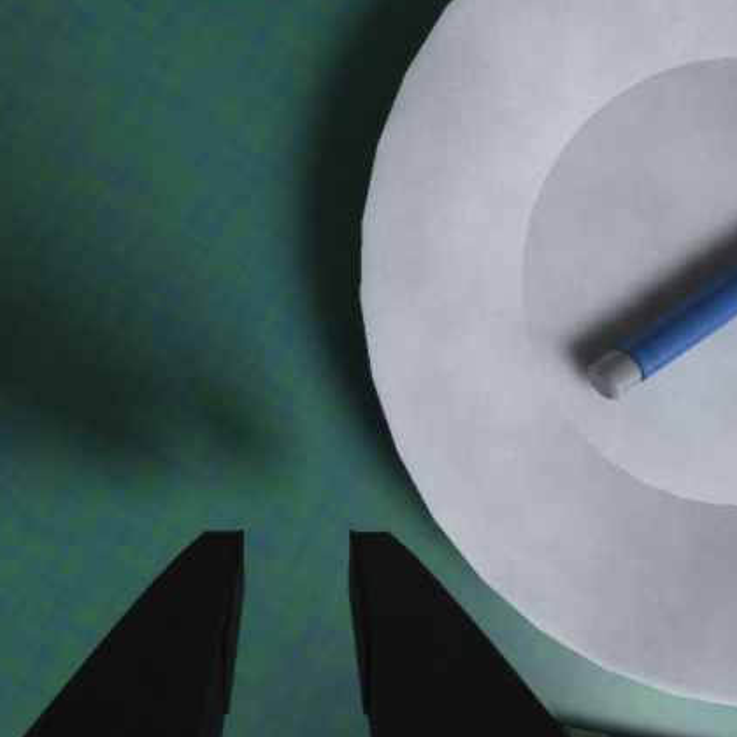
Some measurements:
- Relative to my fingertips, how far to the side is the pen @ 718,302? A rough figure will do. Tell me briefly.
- It comes to 99 millimeters to the right.
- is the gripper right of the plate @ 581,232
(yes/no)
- no
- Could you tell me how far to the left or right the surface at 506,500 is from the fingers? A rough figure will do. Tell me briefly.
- For the surface at 506,500: 48 millimeters to the right.
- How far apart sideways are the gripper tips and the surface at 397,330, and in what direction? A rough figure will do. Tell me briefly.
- 22 millimeters to the right or so.
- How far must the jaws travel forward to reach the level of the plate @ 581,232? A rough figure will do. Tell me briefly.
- Approx. 45 millimeters.
